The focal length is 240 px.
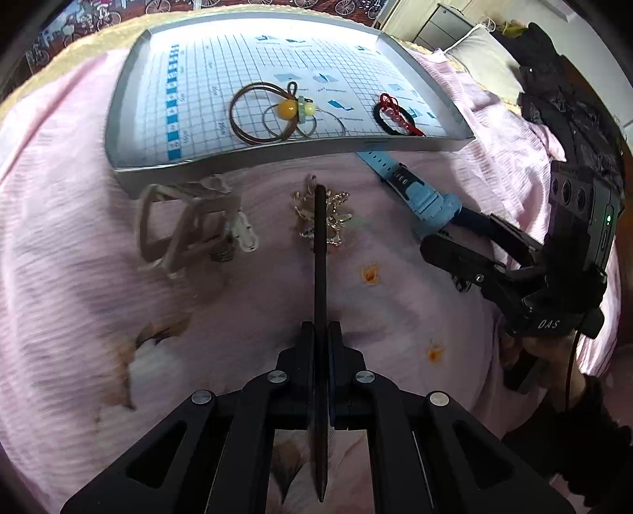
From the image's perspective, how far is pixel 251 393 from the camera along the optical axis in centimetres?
6.6

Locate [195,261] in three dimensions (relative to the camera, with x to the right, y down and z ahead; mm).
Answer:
(-62, -2, 112)

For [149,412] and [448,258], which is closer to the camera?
[149,412]

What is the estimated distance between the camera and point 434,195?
0.158 metres

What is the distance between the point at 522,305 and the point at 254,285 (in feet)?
0.507

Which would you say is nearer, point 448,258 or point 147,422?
point 147,422

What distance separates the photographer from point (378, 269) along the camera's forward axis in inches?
5.87

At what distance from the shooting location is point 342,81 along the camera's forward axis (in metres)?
0.191

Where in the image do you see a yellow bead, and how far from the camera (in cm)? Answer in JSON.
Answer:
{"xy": [285, 109], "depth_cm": 15.5}

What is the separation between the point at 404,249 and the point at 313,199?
70 mm

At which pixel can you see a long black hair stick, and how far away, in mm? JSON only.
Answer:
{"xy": [321, 277], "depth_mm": 125}

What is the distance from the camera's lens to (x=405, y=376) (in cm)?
13.6

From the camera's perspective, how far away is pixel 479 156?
239mm

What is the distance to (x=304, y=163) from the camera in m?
0.150

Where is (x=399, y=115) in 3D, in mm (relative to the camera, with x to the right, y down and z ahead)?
(84, -154, 203)

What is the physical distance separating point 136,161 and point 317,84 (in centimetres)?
16.7

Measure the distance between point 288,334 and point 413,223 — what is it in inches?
4.66

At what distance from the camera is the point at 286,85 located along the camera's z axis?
16.6 cm

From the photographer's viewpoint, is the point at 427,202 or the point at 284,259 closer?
the point at 284,259

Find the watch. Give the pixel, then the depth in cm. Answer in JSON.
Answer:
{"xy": [419, 194], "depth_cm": 16.1}

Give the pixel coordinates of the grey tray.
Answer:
(127, 119)
